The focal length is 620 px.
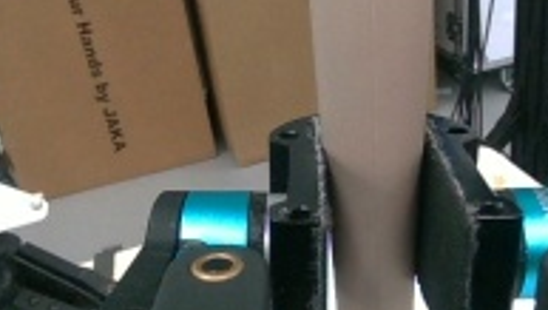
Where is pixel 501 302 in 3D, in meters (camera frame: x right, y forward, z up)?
(0.030, 0.079, -0.019)

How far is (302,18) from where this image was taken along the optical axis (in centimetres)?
189.0

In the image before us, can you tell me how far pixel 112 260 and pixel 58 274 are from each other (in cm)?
31.7

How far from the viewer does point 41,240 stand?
1825 millimetres

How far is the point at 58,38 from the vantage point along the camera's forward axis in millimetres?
1799

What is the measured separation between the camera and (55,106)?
188.8cm

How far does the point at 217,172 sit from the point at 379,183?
194.1 centimetres

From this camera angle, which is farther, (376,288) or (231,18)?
(231,18)

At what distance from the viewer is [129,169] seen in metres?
2.041

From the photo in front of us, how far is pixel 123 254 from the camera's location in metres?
0.649

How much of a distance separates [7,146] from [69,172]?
7.81 inches

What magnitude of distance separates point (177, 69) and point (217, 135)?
29.3 cm

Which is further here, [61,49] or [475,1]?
[61,49]

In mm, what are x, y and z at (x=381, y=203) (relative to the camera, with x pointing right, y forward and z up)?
(17, 94, -7)

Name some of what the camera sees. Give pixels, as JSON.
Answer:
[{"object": "cream handle", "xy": [370, 18]}]

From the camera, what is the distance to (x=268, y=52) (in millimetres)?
1907

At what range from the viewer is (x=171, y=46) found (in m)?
1.904

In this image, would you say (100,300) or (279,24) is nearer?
(100,300)
